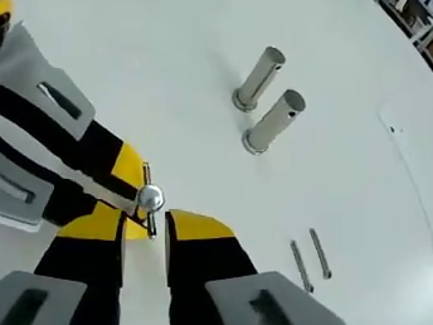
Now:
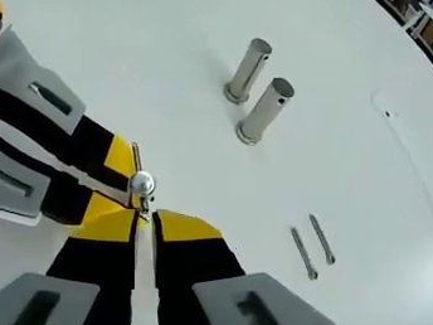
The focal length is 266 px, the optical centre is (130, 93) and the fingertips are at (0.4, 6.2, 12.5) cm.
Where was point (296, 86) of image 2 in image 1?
[307, 99]
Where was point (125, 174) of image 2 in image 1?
[132, 184]
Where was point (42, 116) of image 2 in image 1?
[49, 119]
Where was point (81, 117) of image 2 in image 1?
[90, 122]
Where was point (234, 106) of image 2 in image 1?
[242, 113]
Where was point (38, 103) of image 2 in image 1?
[46, 106]
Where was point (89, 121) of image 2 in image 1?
[99, 127]
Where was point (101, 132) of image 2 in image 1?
[110, 139]
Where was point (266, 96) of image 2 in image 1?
[277, 108]
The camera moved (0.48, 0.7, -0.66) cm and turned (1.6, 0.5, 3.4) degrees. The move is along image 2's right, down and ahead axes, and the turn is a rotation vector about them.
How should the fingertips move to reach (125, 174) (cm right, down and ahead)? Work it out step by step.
Match in image 1: (132, 184)
Lens distortion: small
With the camera's turn undone = (132, 184) rotated by (-1.6, -0.5, -3.4) degrees = (135, 192)
Parallax in y = 192 - 174 = 18 px
Pixels from centre = 192 - 93 = 99 px
Depth = (focal length * move down - pixels from centre * move ahead) / parallax = (266 * 0.7 - 99 * (-0.66)) / 18 = (186.2 - (-65.34)) / 18 = 251.54 / 18 = 14.0 cm
Right of the camera = (x - centre x) * depth / focal length = (125 - 130) * 14.0 / 266 = -0.3 cm
Down from the camera = (y - centre y) * depth / focal length = (174 - 93) * 14.0 / 266 = 4.3 cm
Offset = (right, down, depth) - fingertips = (-0.3, 4.3, 14.0) - (0.4, 6.2, 12.5) = (-0.7, -1.9, 1.5) cm
Would the fingertips close on that exact spot? no
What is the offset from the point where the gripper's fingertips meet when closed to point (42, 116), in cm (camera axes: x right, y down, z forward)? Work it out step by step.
Match in image 1: (49, 119)
Lens distortion: small
With the camera's turn undone = (49, 119) rotated by (-1.6, -0.5, -3.4) degrees = (48, 131)
Parallax in y = 131 - 116 = 15 px
Pixels from centre = 131 - 93 = 38 px
Depth = (focal length * move down - pixels from centre * move ahead) / parallax = (266 * 0.7 - 38 * (-0.66)) / 15 = (186.2 - (-25.08)) / 15 = 211.28 / 15 = 14.1 cm
Right of the camera ~ -4.9 cm
Down from the camera ~ 1.2 cm
Offset = (right, down, depth) - fingertips = (-4.9, 1.2, 14.1) - (0.4, 6.2, 12.5) = (-5.3, -5.0, 1.6) cm
Would the fingertips close on that exact spot? no
